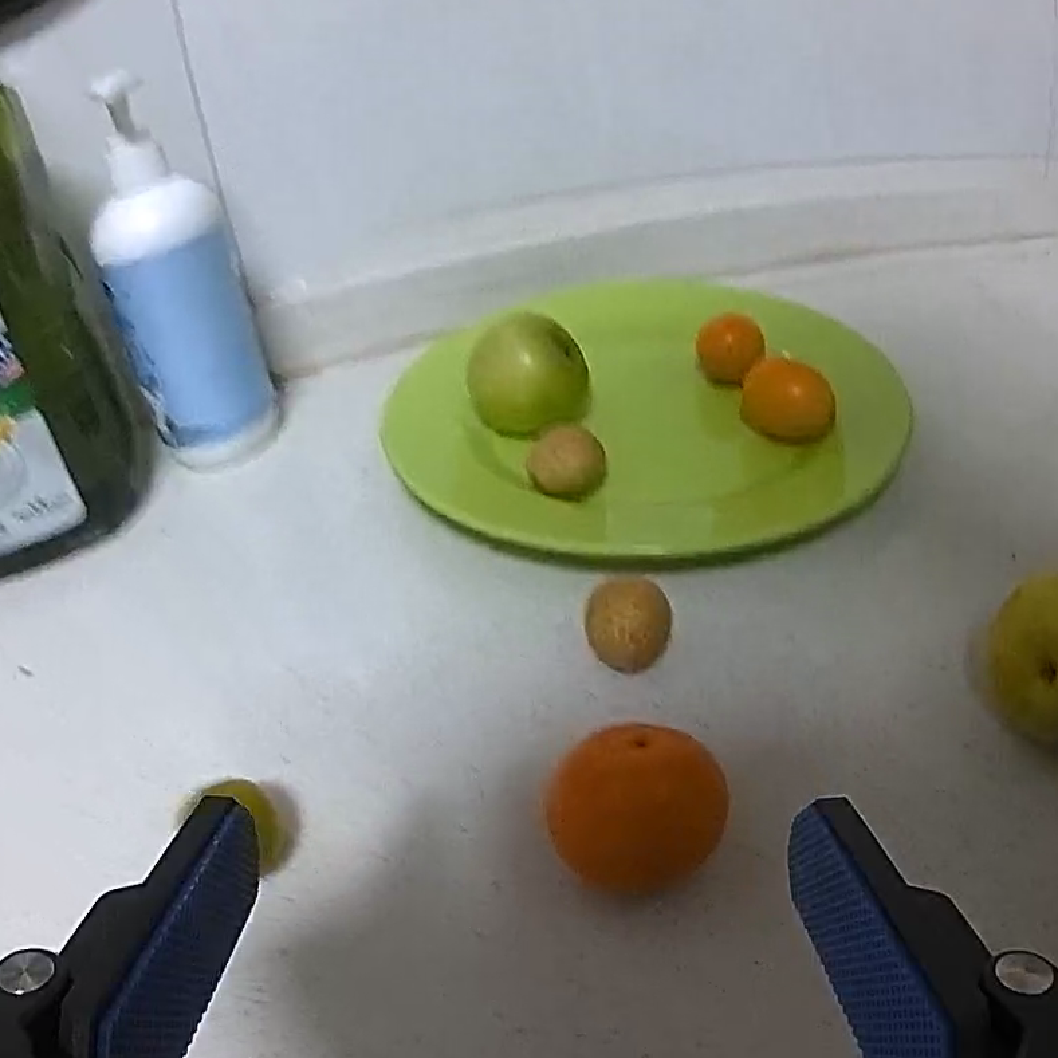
[request] To push the green plate at pixel (692, 486) off the farther of the photo's left and right edges, which side of it do I poke, right or left?
[reply] right
[request] After a vertical flip (top swapped with bottom), which half of the image would the part of the green plate at pixel (692, 486) be in, right or left?
[reply] right
